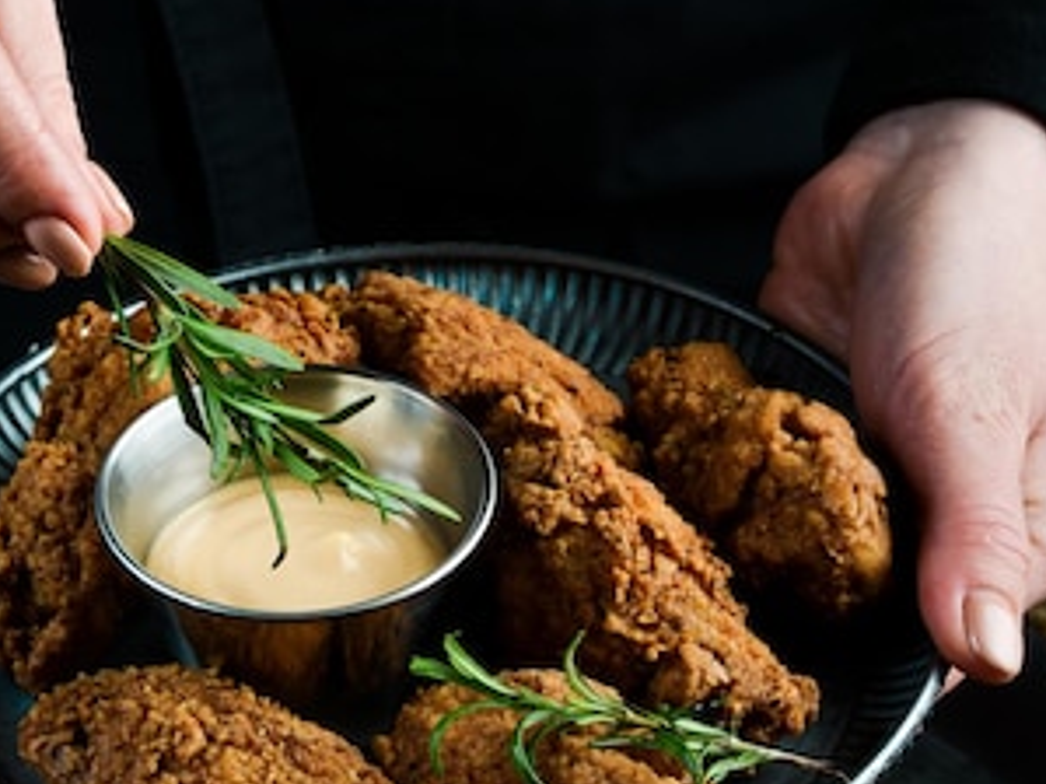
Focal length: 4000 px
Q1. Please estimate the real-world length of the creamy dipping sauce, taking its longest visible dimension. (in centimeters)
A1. 6.6

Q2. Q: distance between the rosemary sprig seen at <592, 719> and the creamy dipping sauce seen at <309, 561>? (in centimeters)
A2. 9.2

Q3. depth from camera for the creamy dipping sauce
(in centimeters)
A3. 89.1

